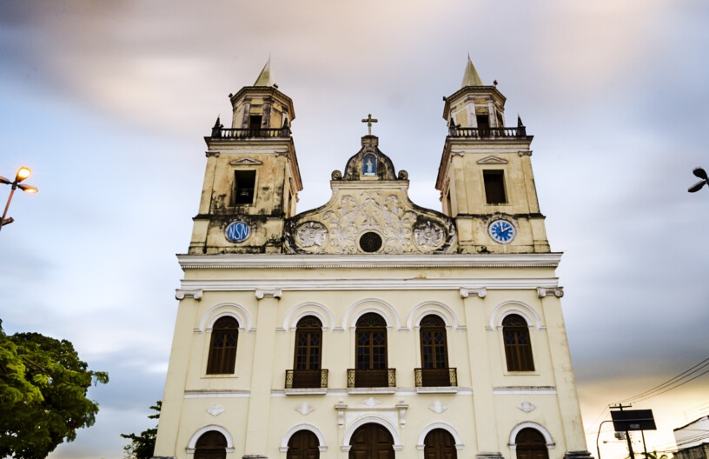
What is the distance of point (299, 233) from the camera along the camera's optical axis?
18677 millimetres

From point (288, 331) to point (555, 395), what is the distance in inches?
345

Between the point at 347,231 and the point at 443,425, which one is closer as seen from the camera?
the point at 443,425

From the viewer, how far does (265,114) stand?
2146 cm

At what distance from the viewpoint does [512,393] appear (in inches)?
614

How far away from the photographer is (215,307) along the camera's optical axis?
1715 centimetres

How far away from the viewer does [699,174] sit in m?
13.4

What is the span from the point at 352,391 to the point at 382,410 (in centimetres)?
111

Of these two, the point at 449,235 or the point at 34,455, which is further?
the point at 449,235

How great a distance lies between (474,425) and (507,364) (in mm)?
2284

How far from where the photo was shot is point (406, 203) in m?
19.1

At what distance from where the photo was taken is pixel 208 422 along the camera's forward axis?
605 inches

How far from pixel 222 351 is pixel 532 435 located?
33.2ft

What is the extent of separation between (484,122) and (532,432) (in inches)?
490

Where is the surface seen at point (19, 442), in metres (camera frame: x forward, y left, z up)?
(12.95, 8.44, -5.41)

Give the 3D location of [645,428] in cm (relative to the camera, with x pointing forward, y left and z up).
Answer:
(2421, -1443, -985)

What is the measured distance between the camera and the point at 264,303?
17104 mm

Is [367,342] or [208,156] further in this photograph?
[208,156]

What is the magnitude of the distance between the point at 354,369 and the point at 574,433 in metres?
6.98

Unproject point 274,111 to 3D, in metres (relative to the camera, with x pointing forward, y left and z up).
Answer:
(21.67, 3.25, 4.82)

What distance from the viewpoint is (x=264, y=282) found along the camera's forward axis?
57.3 ft
